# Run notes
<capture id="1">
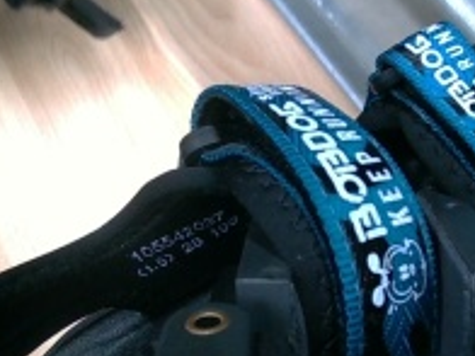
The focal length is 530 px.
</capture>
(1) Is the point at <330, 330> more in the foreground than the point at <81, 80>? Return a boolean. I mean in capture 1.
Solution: true
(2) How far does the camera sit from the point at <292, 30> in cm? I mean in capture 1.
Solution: The point at <292, 30> sits about 41 cm away.
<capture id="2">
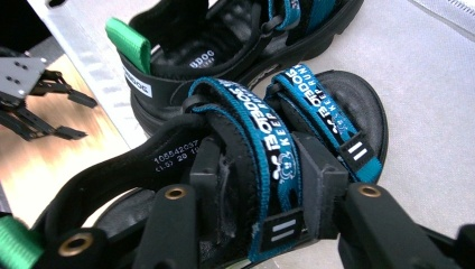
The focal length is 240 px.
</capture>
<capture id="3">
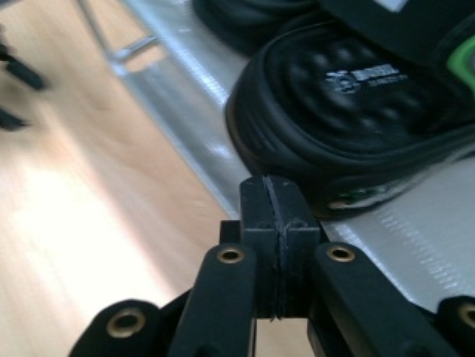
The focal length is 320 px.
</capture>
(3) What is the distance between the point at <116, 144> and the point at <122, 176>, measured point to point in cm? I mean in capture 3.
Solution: Roughly 4 cm.
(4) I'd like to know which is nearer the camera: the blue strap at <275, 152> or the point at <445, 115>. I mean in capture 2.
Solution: Pretty sure it's the blue strap at <275, 152>.
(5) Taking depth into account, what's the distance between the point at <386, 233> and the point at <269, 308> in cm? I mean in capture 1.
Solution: The distance is about 2 cm.
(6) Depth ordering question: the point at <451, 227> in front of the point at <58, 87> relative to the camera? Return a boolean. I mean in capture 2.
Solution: true
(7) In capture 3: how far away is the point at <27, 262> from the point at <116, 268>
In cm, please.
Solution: Close to 9 cm.
